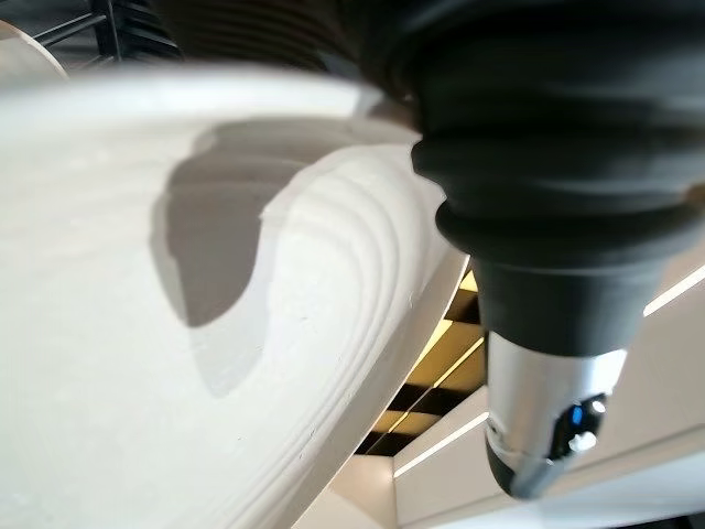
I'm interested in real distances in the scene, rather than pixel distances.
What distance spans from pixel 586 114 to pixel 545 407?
71 millimetres

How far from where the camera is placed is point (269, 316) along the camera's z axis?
0.132 m

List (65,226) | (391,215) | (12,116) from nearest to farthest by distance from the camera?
(12,116), (65,226), (391,215)

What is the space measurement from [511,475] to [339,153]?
0.114 meters

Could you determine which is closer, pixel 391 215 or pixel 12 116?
pixel 12 116

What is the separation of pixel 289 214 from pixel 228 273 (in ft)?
0.087

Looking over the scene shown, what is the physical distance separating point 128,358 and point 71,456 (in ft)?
0.139

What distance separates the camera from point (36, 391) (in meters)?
0.110

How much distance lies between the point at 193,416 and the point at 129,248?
89 mm

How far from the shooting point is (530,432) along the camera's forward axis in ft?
0.323

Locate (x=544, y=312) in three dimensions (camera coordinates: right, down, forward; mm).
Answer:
(41, 6, 77)

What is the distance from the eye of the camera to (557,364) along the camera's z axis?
0.083 meters

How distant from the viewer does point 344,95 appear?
8.2cm

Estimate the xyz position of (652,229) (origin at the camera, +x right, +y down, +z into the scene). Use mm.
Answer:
(51, -10, 60)

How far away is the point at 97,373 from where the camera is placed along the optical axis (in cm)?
11.9

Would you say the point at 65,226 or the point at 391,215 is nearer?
the point at 65,226

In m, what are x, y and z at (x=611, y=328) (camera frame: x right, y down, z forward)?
(0.055, 0.010, 0.075)

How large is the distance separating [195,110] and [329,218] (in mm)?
48

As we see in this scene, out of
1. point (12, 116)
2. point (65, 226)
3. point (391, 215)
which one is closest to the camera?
point (12, 116)

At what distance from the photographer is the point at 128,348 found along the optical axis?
12.0cm

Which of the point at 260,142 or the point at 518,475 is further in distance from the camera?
the point at 518,475

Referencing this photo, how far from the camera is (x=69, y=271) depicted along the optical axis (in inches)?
3.77

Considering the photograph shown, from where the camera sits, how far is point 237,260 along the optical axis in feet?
0.349
